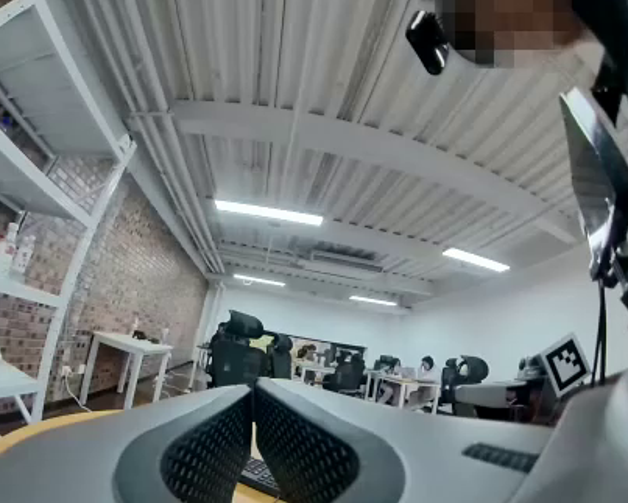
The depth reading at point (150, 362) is 252 cm.
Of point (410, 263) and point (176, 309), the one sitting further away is point (410, 263).
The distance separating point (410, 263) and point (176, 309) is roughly 422 cm.
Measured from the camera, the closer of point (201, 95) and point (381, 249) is point (201, 95).
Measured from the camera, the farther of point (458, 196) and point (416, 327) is point (416, 327).
